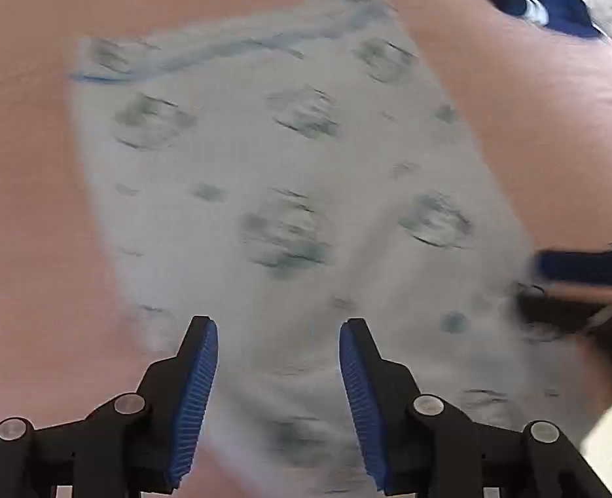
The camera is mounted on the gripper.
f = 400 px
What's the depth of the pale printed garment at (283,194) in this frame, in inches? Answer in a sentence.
The pale printed garment at (283,194) has a depth from the camera of 8.5 inches.
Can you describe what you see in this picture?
A pale piece of fabric with a scattered grey-green print and a blue stripe near its top edge lies on a pinkish-tan surface, with black and blue gripper fingers in front of it.
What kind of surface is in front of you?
A flat, pinkish-tan surface.
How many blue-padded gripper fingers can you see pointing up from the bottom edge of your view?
Two blue-padded fingers point up from the bottom edge.
